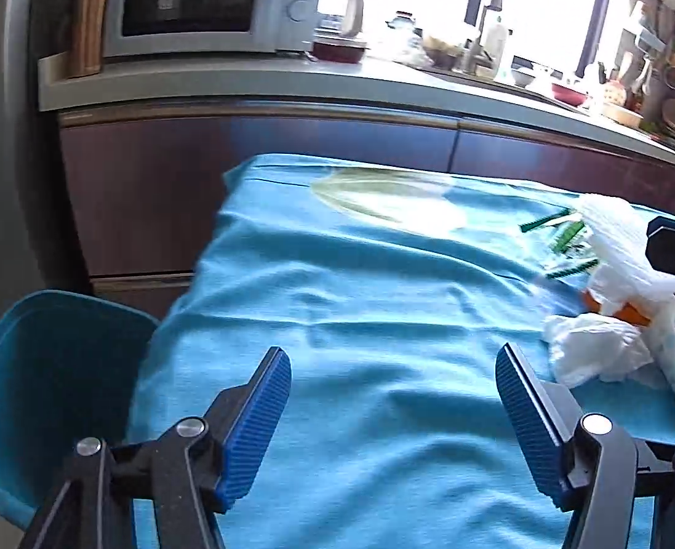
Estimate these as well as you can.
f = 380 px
Prompt: Give the depth of point (467, 52) relative to the camera. In cm, please. Answer in a sentence.
Response: The depth at point (467, 52) is 99.0 cm.

Prompt: Tell me the distance from the viewpoint to point (651, 300). In cm, please. Answer in a sentence.
Response: Looking through the camera, point (651, 300) is about 20.9 cm away.

Prompt: Please tell me the depth of point (597, 52) as seen from the camera. In cm, please. Answer in a sentence.
Response: The camera is separated from point (597, 52) by 124.0 cm.

Prompt: How far are point (593, 237) and point (467, 52) from each other, in cm? Answer in a sentence.
Response: Point (593, 237) and point (467, 52) are 101.4 cm apart.

